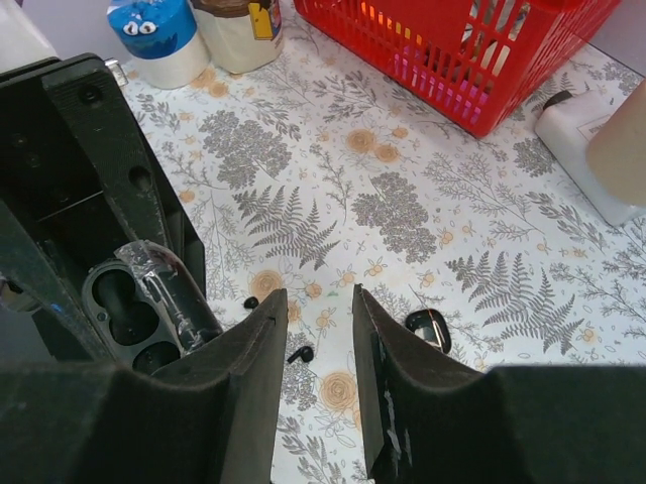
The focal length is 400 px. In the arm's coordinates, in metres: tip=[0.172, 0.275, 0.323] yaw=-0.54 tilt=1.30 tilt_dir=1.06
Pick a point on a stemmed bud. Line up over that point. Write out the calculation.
Stemmed bud: at (307, 354)
Where the gripper would land: (348, 381)
Offset right in the image: about -0.045 m
Offset up in the image: about 0.028 m
Image right, in the arm's axes = (cos(yaw), sin(yaw)) = (cos(-0.54), sin(-0.54)) = (0.858, -0.514)
Image up, in the arm's axes = (-sin(yaw), cos(yaw)) = (0.514, 0.858)
Move = offset right * image right + offset up * image up = -0.045 * (0.858, -0.514) + 0.028 * (0.514, 0.858) = (-0.024, 0.047) m
Target = tip + move = (0.172, 0.275) + (-0.024, 0.047) = (0.148, 0.322) m
Length of the move = sqrt((-0.024)^2 + 0.047^2) = 0.053 m
Lined up before moving (within 0.02 m)? 0.053 >= 0.02, so no
